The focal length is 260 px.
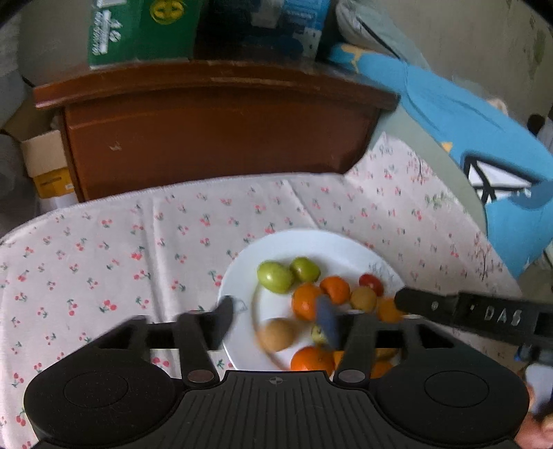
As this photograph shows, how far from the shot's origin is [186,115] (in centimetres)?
25.7

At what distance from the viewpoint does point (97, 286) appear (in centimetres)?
20.4

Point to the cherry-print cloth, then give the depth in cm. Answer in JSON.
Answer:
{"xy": [104, 248], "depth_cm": 23.3}

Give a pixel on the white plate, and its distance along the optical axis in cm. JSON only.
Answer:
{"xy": [311, 241], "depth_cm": 28.5}

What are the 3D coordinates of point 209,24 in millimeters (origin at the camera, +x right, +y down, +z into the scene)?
(-133, -422, 363)

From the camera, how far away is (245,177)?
35.3cm

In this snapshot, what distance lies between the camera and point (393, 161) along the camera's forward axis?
35.7 cm

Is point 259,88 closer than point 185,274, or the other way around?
point 185,274

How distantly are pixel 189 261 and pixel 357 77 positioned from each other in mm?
357

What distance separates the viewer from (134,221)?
26.5 centimetres

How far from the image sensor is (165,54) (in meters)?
0.19

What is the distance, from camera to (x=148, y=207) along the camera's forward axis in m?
0.28

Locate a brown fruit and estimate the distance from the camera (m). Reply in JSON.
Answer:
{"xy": [278, 334], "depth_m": 0.188}

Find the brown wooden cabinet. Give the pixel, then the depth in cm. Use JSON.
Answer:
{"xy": [214, 131], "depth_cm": 28.8}

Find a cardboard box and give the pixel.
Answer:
[45,159]

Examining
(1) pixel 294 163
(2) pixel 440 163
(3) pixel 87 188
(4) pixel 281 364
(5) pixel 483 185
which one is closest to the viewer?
(4) pixel 281 364

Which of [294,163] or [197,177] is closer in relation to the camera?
[197,177]

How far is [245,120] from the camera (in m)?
0.29

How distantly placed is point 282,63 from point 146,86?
17.1cm

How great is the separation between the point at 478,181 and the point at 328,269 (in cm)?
22.2

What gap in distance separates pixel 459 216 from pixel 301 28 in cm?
43.0

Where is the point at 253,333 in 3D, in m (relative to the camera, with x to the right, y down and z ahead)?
(-0.020, 0.078, 0.203)
